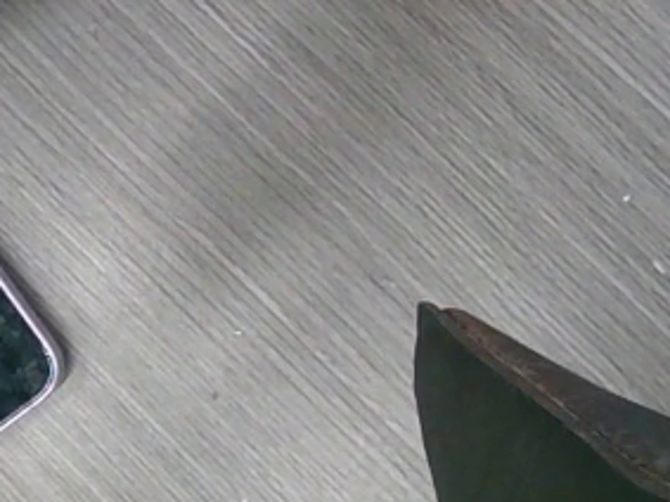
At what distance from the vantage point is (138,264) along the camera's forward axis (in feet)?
1.042

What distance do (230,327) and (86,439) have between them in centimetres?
6.0

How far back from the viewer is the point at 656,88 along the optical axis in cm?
31.2

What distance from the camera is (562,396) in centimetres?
11.2

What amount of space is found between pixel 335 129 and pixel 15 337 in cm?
11.8

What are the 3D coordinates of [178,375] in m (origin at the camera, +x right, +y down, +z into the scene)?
(-0.050, 0.039, 0.321)

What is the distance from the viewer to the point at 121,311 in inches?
12.57

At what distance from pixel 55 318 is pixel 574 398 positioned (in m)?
0.237

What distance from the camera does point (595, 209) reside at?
12.41 inches

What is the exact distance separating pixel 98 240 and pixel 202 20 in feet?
0.249

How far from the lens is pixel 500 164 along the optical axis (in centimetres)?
31.4

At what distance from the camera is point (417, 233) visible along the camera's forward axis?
316mm

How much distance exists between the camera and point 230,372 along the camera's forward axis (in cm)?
32.1

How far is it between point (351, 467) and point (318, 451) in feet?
0.037

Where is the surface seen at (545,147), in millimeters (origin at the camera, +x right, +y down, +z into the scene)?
(59, -30, 313)

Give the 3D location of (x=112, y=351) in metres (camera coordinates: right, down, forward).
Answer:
(-0.071, 0.032, 0.321)

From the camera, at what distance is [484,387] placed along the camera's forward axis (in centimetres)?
12.6
